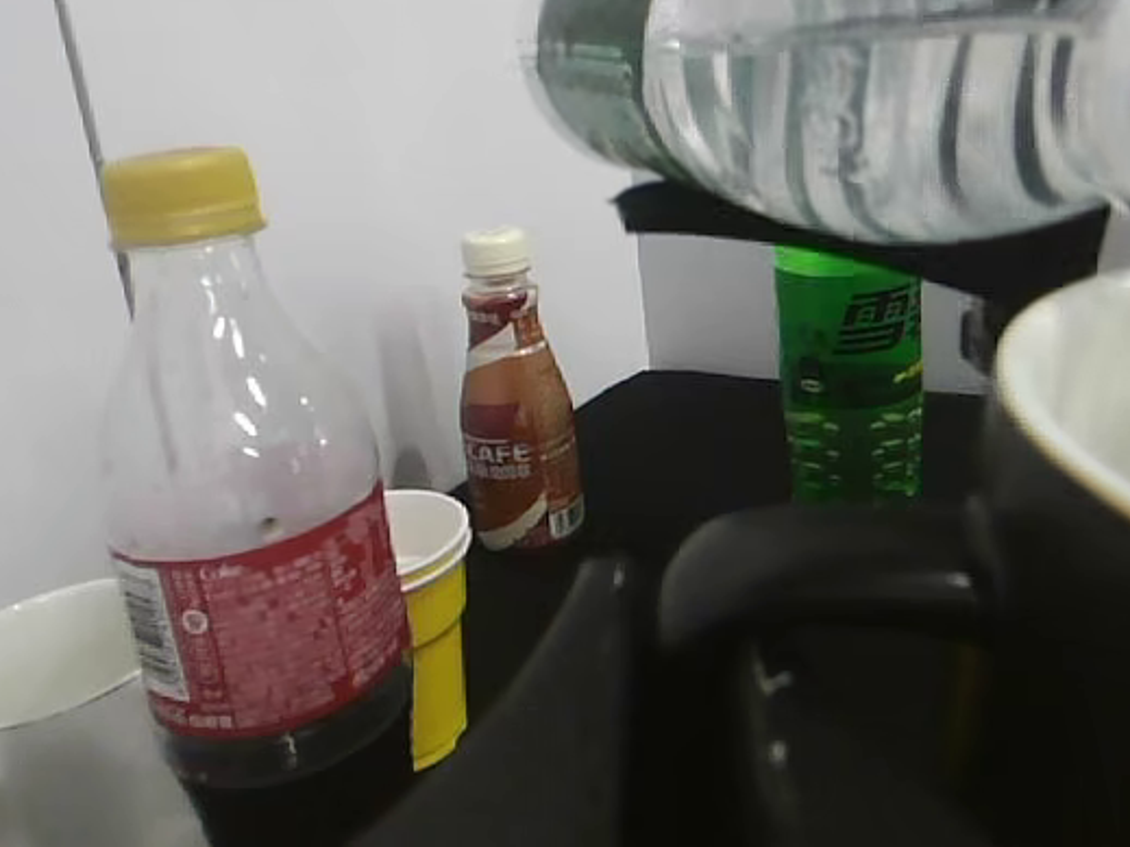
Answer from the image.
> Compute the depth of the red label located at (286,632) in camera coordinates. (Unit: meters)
The red label located at (286,632) sits 0.236 m from the camera.
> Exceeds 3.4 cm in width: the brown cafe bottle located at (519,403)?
Yes
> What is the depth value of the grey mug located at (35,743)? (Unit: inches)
From where the picture was taken, the grey mug located at (35,743) is about 11.8 in away.
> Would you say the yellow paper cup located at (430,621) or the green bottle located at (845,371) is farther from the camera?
Between the yellow paper cup located at (430,621) and the green bottle located at (845,371), the one lying at greater depth is the green bottle.
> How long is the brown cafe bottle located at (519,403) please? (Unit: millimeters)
In the real world, the longest dimension of the brown cafe bottle located at (519,403) is about 158 mm.
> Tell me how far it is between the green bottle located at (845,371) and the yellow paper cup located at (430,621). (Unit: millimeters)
The real-world distance between the green bottle located at (845,371) and the yellow paper cup located at (430,621) is approximately 200 mm.
